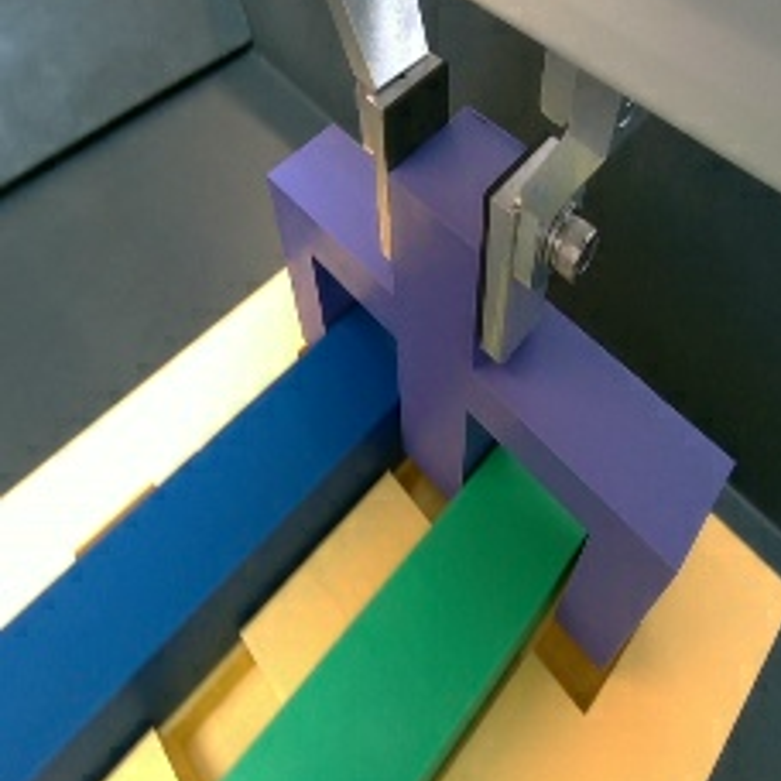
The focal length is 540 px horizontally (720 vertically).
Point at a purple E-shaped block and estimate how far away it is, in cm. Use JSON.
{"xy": [642, 481], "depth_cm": 13.0}
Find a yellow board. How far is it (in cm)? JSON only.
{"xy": [645, 755], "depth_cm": 16.9}
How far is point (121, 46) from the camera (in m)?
0.395
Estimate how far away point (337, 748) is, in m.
0.145
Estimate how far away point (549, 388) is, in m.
0.142
